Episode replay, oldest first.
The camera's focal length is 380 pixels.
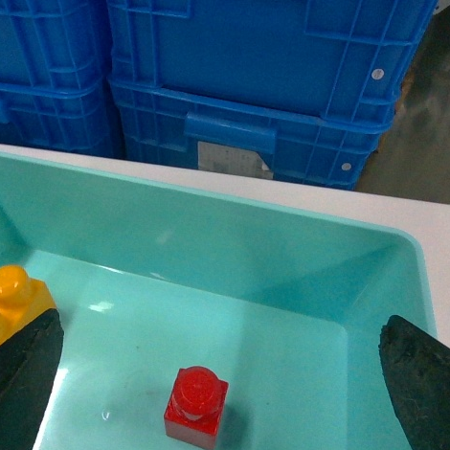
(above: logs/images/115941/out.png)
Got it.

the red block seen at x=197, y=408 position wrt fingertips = left by 0.4 cm; down by 10.9 cm; forward by 5.3 cm
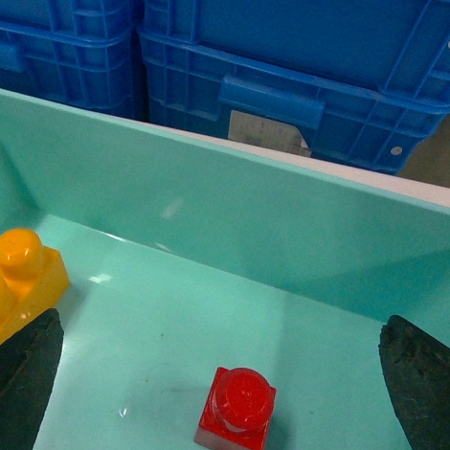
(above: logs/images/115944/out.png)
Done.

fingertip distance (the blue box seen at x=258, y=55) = 34.0 cm
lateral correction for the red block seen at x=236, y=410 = right by 1.2 cm
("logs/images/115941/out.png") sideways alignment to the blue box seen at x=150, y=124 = left by 6.0 cm
